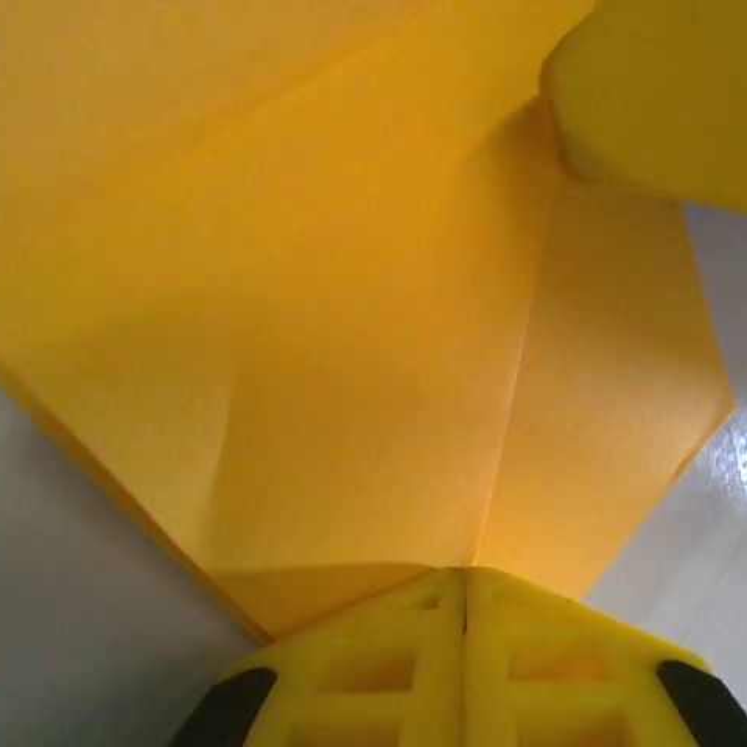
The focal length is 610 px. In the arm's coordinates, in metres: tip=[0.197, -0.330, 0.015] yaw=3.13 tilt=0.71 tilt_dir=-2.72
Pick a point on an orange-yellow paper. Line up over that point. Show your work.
Orange-yellow paper: at (355, 349)
Going straight down, the gripper lands at: (460, 597)
Error right in the image ≈ -0.016 m
Error up in the image ≈ 0.040 m
Image right, in the arm's axes = (cos(yaw), sin(yaw)) = (cos(3.13), sin(3.13)) = (-1.000, 0.012)
Image up, in the arm's axes = (-sin(yaw), cos(yaw)) = (-0.012, -1.000)
Move = error right × image right + error up × image up = -0.016 × (-1.000, 0.012) + 0.040 × (-0.012, -1.000) = (0.016, -0.040) m
Target = tip + move = (0.197, -0.330) + (0.016, -0.040) = (0.213, -0.370) m
Length of the move = √(0.016² + (-0.040)²) = 0.043 m
Lined up before moving (within 0.02 m)? 0.043 ≥ 0.02, so no
